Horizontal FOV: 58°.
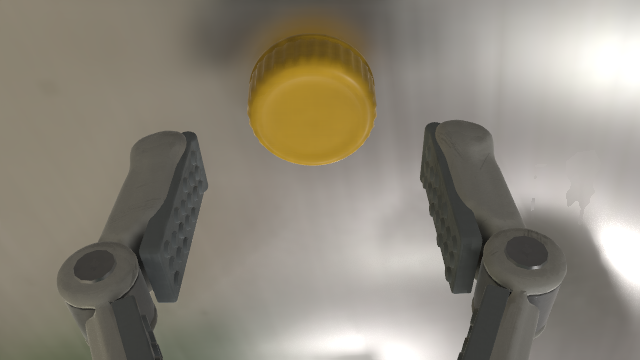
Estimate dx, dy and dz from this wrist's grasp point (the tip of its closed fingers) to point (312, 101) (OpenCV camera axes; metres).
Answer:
(0.000, -0.017, 0.012)

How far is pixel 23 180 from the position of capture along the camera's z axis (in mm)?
164

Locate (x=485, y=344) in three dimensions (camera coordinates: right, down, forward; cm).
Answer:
(2.3, 2.3, 8.1)

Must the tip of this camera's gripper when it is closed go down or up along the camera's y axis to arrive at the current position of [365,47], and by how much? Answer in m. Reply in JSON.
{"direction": "up", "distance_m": 0.031}

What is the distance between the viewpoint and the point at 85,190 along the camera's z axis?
0.167 metres

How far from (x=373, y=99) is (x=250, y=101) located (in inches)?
1.13

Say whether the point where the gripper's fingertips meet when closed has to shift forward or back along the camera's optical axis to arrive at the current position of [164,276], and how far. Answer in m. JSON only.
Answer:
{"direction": "back", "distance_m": 0.020}

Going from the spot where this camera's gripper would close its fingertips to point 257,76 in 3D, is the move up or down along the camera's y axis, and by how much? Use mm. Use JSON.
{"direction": "up", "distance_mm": 23}

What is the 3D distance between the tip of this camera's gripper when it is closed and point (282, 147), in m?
0.023

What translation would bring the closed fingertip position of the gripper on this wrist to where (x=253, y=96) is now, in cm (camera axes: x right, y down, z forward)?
(-1.4, -1.8, 1.2)

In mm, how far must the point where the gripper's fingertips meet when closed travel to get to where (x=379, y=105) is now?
38

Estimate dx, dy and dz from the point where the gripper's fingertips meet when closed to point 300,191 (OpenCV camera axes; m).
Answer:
(-0.004, 0.004, 0.048)

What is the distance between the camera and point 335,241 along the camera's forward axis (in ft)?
0.600

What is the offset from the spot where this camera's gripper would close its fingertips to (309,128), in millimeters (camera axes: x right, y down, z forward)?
(-1, -12, 17)

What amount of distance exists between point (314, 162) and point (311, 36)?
0.031 metres

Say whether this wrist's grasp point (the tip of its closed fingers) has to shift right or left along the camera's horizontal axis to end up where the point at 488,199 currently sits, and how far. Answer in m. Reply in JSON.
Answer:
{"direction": "right", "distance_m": 0.031}

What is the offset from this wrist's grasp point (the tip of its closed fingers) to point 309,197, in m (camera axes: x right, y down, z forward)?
(-0.001, 0.006, 0.050)

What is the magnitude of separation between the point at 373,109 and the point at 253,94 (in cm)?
2.8

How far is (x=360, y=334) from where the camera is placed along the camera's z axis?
0.218 metres

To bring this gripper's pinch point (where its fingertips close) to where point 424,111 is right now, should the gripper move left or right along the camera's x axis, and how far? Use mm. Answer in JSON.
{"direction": "right", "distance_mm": 29}
